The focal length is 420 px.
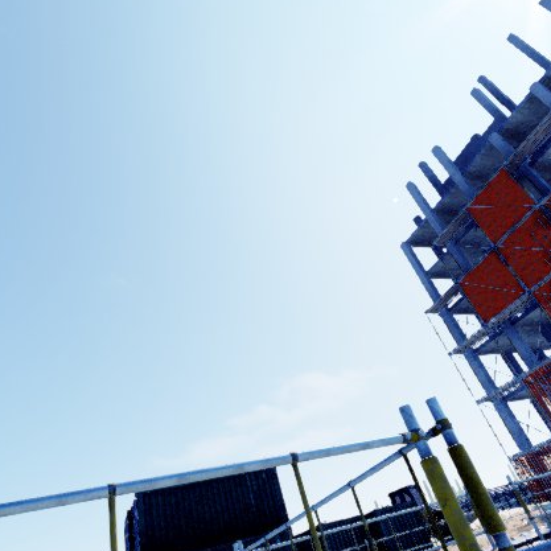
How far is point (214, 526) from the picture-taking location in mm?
16702

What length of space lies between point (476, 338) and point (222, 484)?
2310cm

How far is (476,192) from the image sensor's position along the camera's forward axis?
1363 inches

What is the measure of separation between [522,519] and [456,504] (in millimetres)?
25617

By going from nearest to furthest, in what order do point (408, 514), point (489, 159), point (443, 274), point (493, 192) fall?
point (408, 514)
point (493, 192)
point (489, 159)
point (443, 274)

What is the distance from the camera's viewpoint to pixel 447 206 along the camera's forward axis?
125 feet

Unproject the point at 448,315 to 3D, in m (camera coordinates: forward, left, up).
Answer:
(36.28, -14.50, -3.38)

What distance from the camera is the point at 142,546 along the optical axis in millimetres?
15453

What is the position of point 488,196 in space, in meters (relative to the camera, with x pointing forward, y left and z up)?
(30.93, -15.09, 5.63)

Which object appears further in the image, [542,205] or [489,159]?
[489,159]

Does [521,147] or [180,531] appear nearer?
[180,531]

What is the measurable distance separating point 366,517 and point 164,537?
9793 millimetres

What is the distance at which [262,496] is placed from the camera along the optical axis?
18.1m

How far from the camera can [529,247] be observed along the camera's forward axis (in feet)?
92.4

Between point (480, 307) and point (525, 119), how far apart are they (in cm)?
1442

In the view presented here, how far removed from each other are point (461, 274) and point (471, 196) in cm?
871

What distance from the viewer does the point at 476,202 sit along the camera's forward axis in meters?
31.8

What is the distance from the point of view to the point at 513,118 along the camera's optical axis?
3196cm

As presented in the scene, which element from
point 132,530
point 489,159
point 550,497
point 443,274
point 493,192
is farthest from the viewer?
point 443,274

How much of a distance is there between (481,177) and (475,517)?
1015 inches

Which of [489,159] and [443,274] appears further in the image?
[443,274]

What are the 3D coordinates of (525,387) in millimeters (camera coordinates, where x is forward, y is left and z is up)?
(28109, -16166, -7333)

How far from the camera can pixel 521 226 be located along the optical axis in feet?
94.1
